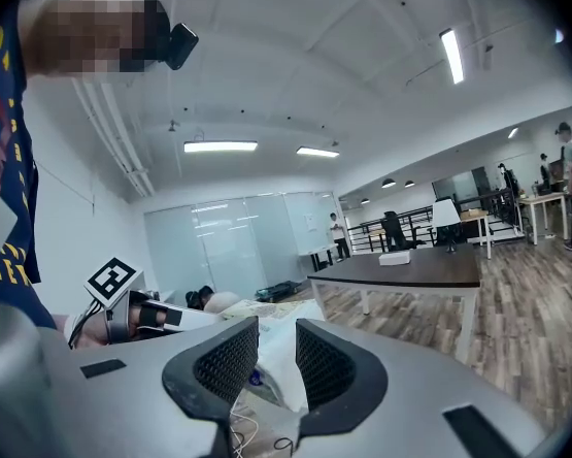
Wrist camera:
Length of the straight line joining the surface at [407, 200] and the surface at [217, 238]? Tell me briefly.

Just about 8.48 metres.

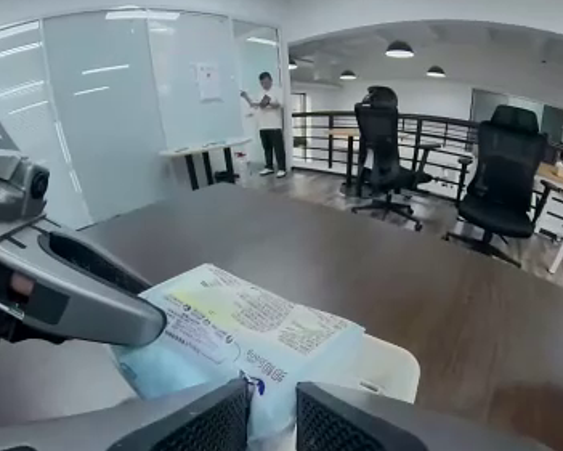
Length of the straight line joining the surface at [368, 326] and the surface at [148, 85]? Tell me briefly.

Just about 3.05 metres.

